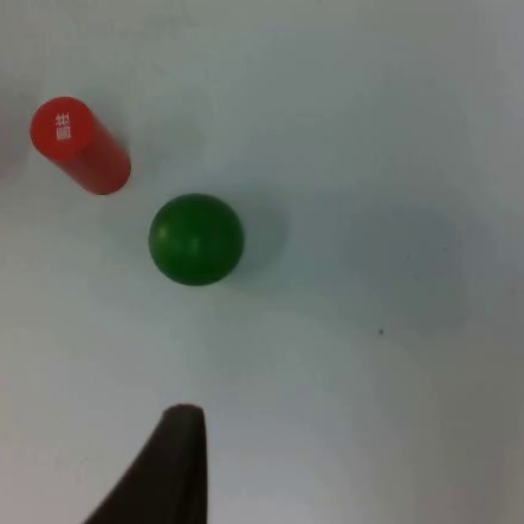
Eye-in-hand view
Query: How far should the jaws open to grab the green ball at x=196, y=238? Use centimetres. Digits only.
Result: 4.4
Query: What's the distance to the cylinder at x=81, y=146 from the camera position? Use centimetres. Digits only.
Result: 31.2
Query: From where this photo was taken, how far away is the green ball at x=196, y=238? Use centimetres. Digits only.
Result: 31.9
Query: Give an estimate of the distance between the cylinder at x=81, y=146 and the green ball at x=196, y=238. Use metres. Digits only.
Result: 0.064
